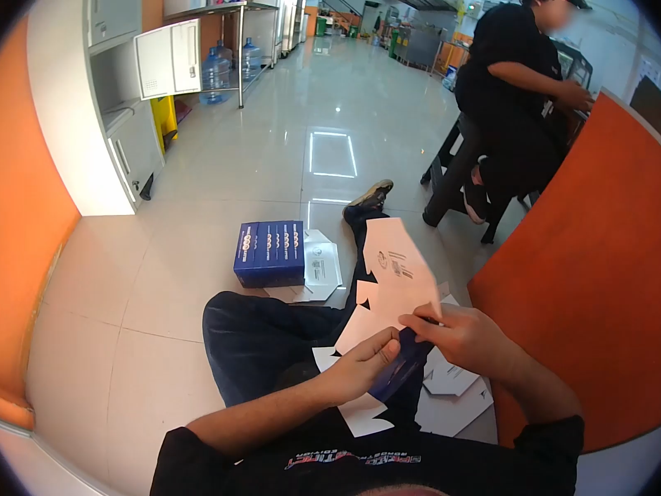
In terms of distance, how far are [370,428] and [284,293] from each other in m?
0.571

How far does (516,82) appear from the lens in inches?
19.88

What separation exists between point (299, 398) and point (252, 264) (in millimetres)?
496

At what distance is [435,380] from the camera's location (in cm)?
62.0

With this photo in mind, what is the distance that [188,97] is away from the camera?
160.6cm

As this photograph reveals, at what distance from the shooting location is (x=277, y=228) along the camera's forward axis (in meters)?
0.781

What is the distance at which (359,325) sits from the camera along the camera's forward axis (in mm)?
500

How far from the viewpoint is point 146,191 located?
95.2 centimetres

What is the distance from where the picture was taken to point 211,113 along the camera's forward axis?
167.9 centimetres

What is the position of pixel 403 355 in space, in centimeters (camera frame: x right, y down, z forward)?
(9.4, 13.8, 29.6)

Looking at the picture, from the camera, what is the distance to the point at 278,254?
0.723 meters

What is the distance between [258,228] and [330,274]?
28.3 centimetres

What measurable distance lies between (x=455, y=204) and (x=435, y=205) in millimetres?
94

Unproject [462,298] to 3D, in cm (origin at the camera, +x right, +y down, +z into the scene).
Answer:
(49.3, 18.7, 84.1)

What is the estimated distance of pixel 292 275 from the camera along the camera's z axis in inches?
29.17

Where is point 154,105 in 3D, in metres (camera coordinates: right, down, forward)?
(-0.946, -0.769, 0.954)
